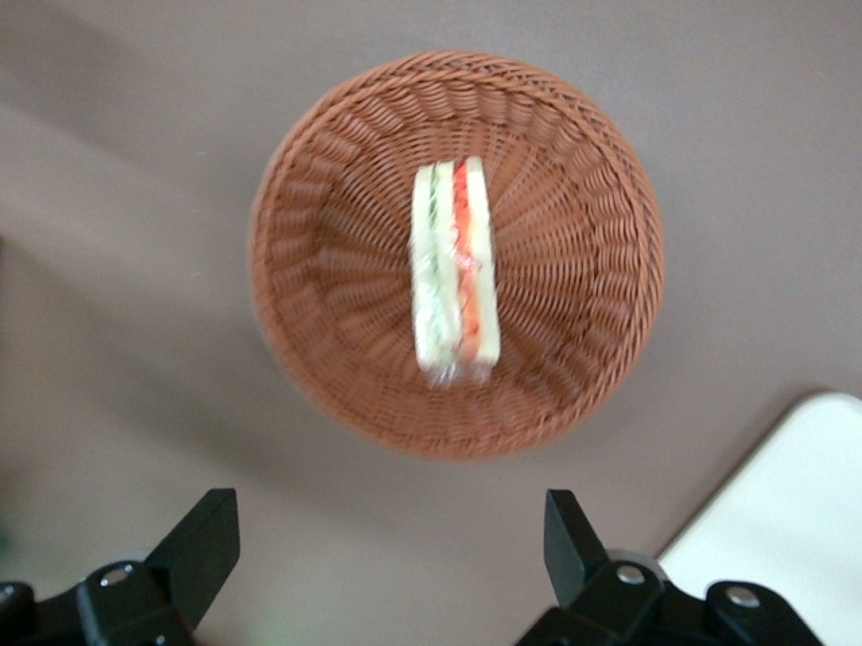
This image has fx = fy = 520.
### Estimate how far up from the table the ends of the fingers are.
The tool tip's height over the table is 27.9 cm.

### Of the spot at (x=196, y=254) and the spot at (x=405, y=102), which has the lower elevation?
The one that's lower is the spot at (x=196, y=254).

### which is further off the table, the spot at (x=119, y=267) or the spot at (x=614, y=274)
Of the spot at (x=119, y=267) and the spot at (x=614, y=274), the spot at (x=614, y=274) is higher.

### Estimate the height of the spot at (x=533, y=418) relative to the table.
Measured up from the table, the spot at (x=533, y=418) is at 4.4 cm.

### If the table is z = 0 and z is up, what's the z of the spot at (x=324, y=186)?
The spot at (x=324, y=186) is 1.6 cm above the table.

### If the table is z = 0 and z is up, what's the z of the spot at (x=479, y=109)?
Measured up from the table, the spot at (x=479, y=109) is at 1.8 cm.

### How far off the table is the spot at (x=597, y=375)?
The spot at (x=597, y=375) is 5.1 cm above the table.

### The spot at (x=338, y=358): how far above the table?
Relative to the table, the height of the spot at (x=338, y=358) is 2.1 cm.

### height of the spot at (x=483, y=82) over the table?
The spot at (x=483, y=82) is 5.0 cm above the table.

